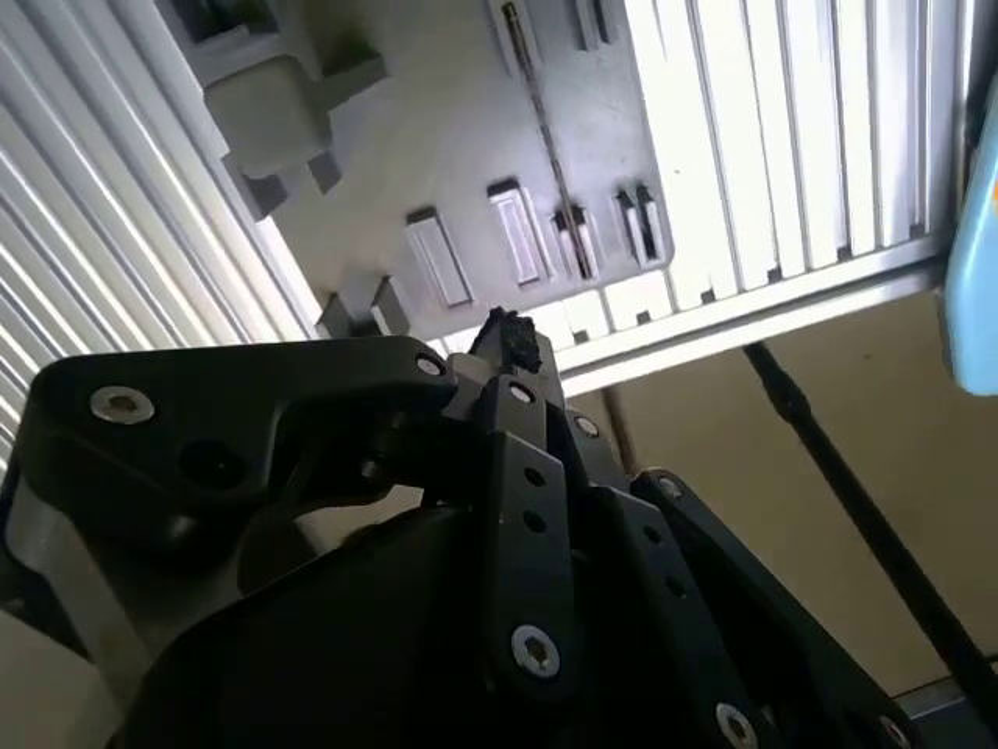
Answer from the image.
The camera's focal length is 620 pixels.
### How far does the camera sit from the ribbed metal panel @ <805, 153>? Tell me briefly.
About 0.33 m from the camera.

